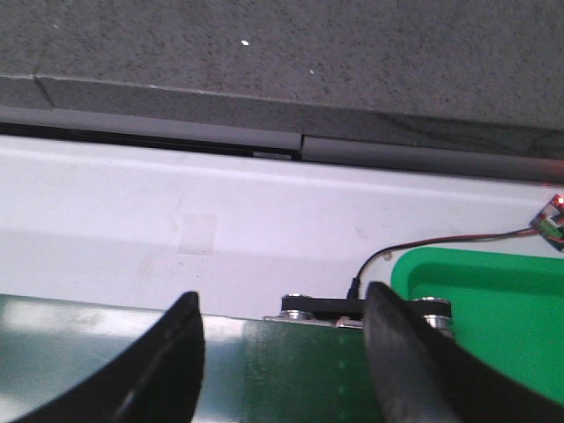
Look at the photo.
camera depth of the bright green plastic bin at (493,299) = 36.5 cm
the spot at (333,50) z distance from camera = 37.2 cm
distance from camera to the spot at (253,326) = 27.8 cm
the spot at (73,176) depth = 40.0 cm
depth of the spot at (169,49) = 35.8 cm
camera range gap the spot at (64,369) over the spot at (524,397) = 19.6 cm
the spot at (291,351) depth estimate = 27.3 cm
